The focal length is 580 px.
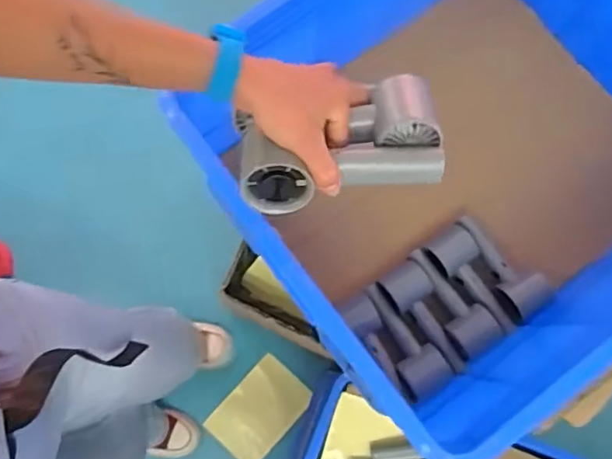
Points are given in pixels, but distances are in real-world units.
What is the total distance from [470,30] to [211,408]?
958mm

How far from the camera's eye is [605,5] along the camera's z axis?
84.0cm

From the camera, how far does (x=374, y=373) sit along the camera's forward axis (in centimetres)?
57.9

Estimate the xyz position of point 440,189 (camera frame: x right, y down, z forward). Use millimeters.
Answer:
(189, -57, 833)

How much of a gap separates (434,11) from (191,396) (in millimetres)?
950

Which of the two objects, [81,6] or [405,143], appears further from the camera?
[405,143]

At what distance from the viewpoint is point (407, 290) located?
2.597 ft

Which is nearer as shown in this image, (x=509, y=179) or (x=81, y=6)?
(x=81, y=6)

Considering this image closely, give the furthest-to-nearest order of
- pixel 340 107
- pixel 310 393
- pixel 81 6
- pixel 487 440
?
pixel 310 393 > pixel 487 440 > pixel 340 107 > pixel 81 6

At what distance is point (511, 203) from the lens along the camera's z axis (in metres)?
0.806

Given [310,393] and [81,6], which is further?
[310,393]

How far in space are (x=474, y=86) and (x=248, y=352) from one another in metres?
0.794

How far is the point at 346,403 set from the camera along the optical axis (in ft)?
3.398

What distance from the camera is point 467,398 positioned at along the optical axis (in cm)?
69.0

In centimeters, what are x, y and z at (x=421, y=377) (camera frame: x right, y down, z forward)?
(14.7, 19.2, 76.8)

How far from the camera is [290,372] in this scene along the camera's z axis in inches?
51.70

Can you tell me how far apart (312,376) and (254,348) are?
0.144 meters

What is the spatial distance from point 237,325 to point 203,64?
980 mm

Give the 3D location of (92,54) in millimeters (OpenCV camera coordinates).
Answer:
(-140, -115, 370)

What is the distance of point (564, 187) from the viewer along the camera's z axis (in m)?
0.783

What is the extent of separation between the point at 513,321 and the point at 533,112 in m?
0.275

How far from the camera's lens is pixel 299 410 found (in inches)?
50.84

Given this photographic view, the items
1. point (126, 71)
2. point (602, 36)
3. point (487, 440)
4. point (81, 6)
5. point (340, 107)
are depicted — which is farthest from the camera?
point (602, 36)
